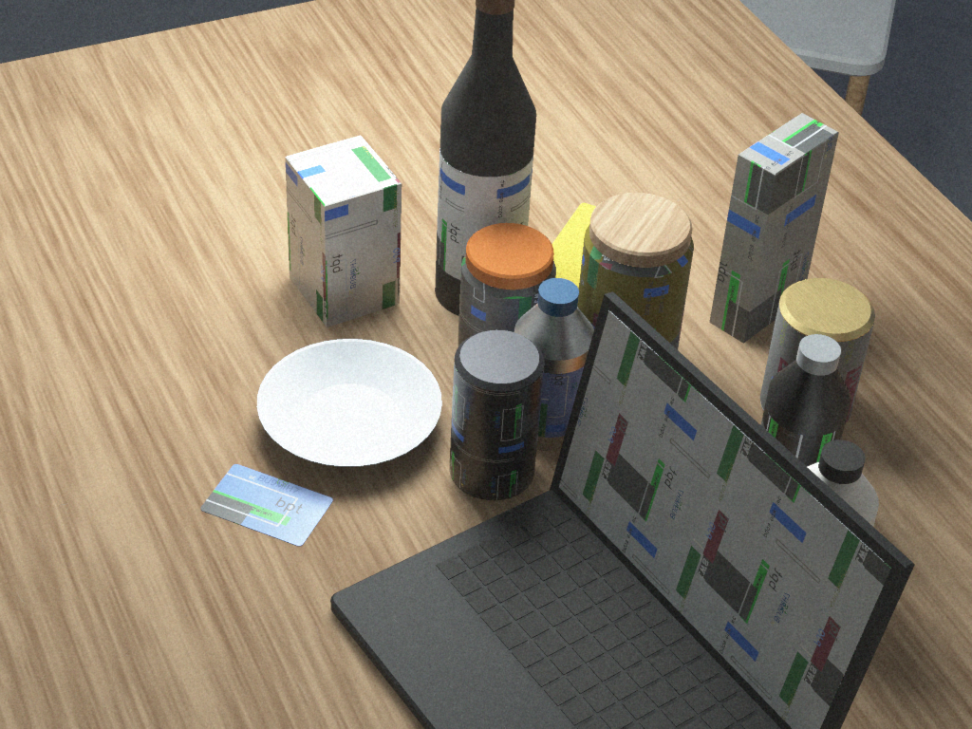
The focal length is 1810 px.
Width-wise, the can seen at <495, 414> comes in at 0.06m.
The bottle seen at <482, 147> is at a depth of 1.41m.
In this image, the depth of the can seen at <495, 414> is roughly 1.31m.
Physically, the can seen at <495, 414> is about 0.13m in length.
